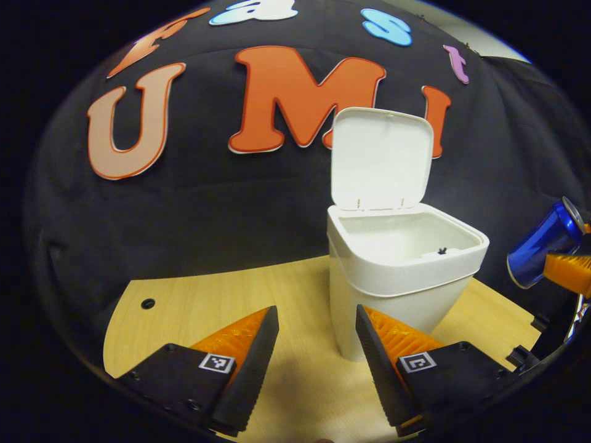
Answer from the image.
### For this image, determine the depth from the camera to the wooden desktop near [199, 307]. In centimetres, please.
43.5

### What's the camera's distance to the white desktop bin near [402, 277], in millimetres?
143

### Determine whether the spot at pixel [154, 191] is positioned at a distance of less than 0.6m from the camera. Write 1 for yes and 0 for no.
1

